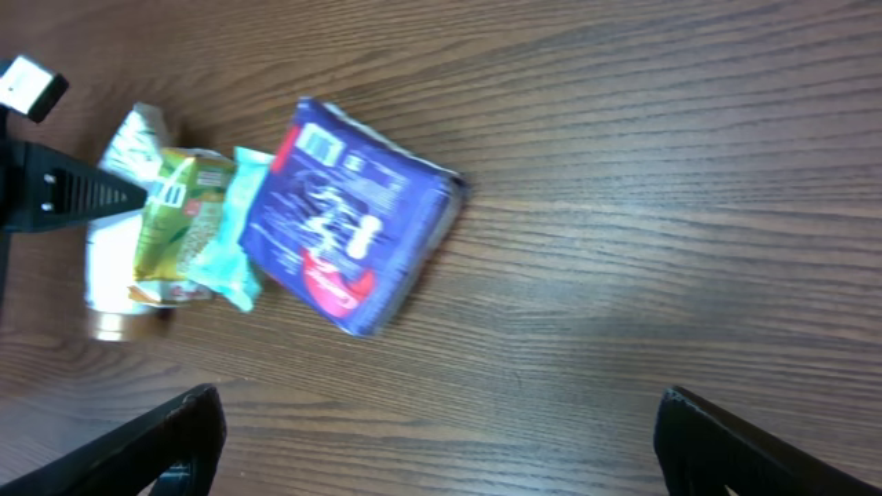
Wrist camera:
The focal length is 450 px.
Calculate the gripper-frame translation, excluding approach, that aligns the gripper with the barcode at x=320, y=145. Answer: 3 inches left and 0 inches up in the gripper's own frame.
Relative to where the hand is now, is the green packet at x=182, y=214 left or right? Answer: It's left for the green packet at x=182, y=214.
how much further forward from fingertips to the green packet at x=182, y=214 Answer: 10 inches or so.
How far does the camera sit from the barcode at x=320, y=145? Answer: 12 inches from the camera.
